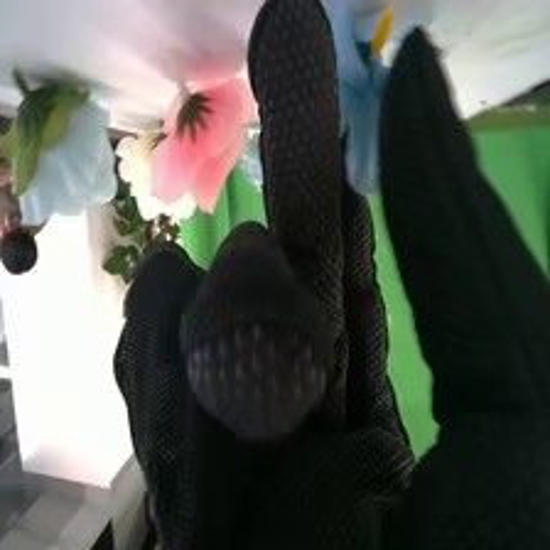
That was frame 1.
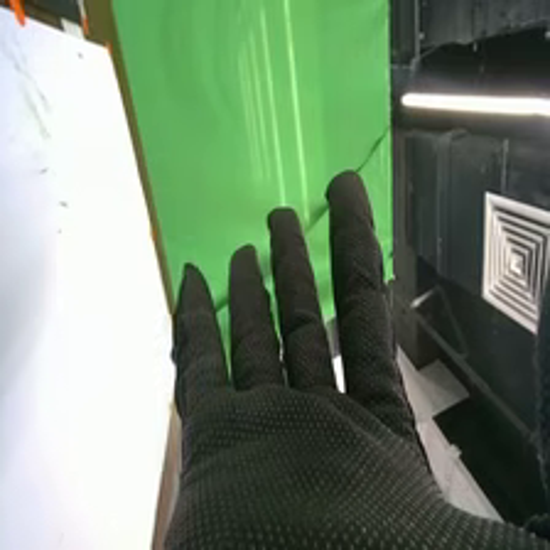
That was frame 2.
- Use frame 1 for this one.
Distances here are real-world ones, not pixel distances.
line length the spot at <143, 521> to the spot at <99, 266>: 5.5 ft
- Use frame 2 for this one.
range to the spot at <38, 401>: 0.6 ft
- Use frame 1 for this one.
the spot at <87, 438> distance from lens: 9.2 ft
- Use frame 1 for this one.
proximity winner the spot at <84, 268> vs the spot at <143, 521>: the spot at <84, 268>
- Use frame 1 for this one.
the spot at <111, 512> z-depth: 9.1 ft
